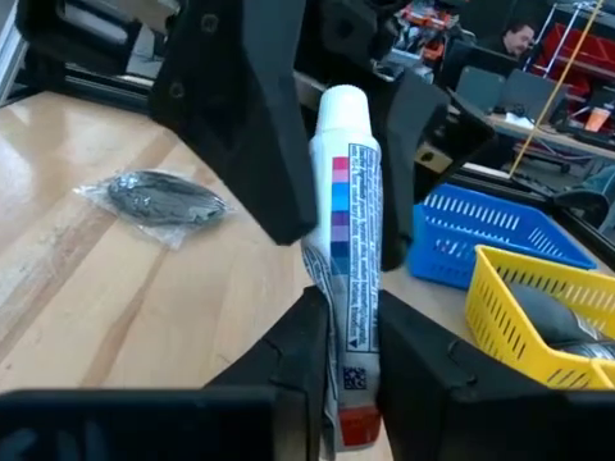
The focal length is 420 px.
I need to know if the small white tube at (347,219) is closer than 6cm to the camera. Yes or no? no
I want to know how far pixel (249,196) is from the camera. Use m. Maybe 0.12m.
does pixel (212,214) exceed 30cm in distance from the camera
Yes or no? yes
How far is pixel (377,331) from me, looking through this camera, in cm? Pixel (377,331) sits about 9cm away.
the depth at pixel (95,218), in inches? Depth: 13in.
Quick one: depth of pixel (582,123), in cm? Close to 260cm.
